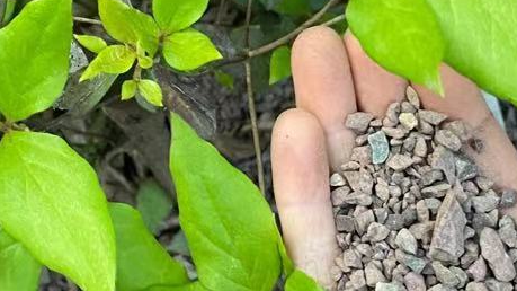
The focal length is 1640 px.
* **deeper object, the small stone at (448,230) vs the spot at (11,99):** The small stone at (448,230).
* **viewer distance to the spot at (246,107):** 49.7 centimetres.
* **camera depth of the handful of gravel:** 35.7 centimetres.
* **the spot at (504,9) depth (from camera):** 27.6 centimetres.
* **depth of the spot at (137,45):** 33.4 centimetres.
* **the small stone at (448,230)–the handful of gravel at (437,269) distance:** 0.9 centimetres.
